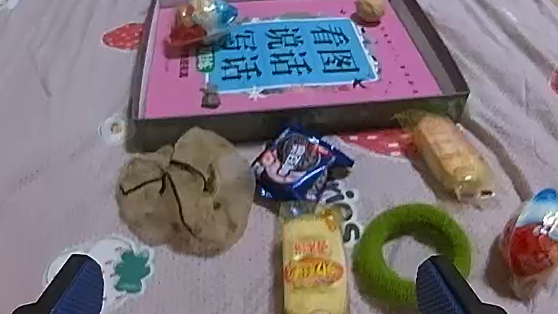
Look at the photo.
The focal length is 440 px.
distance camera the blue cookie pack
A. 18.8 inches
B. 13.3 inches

B

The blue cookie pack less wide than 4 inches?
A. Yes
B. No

A

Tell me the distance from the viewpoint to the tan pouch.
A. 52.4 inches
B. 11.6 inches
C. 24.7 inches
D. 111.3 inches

B

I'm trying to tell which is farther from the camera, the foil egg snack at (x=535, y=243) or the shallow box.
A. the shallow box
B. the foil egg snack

A

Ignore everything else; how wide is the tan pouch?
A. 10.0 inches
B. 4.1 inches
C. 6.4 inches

B

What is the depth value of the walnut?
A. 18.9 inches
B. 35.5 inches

A

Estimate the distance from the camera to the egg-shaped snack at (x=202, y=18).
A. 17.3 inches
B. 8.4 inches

A

